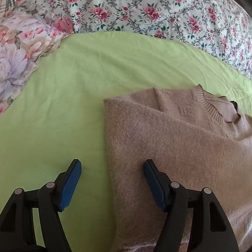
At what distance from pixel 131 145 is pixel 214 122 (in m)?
0.146

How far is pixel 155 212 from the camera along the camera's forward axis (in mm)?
91

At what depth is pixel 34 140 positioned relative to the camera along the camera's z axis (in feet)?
0.433

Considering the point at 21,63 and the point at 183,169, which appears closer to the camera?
the point at 183,169

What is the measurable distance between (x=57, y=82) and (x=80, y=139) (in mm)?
130

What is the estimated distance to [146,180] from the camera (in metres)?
0.109

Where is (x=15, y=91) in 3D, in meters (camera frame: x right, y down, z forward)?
(-0.250, -0.085, 0.182)

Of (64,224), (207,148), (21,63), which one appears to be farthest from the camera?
(21,63)

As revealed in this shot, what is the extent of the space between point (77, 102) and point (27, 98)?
0.115 metres

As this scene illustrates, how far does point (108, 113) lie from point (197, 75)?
0.249 m

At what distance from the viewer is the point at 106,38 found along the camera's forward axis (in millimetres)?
258

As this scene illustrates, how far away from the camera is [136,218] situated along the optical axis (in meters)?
0.088

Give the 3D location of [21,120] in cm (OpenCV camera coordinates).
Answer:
(-17.4, -1.2, 14.5)

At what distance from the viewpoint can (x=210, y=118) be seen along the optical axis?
16.1 cm

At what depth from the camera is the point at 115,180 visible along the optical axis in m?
0.110

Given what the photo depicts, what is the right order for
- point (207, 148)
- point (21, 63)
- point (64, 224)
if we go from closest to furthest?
1. point (64, 224)
2. point (207, 148)
3. point (21, 63)

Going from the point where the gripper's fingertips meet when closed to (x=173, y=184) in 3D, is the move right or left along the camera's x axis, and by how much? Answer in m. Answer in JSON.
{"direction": "right", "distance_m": 0.049}

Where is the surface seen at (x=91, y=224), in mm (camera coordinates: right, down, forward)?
(-34, 106, 92)

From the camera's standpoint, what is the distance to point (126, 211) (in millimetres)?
93

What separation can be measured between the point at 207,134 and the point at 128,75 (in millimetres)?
161

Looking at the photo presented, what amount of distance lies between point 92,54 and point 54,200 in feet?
0.881

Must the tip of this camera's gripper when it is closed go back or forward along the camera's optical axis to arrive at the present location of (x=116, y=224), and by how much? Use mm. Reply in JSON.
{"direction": "back", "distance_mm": 37}

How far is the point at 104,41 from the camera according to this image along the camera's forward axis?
250 mm

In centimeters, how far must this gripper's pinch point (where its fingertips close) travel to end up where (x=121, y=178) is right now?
2.4

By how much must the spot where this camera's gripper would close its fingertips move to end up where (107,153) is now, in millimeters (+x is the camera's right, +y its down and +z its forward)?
(-7, -8, 8)

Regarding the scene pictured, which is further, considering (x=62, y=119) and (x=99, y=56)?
(x=99, y=56)

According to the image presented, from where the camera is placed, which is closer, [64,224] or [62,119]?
[64,224]
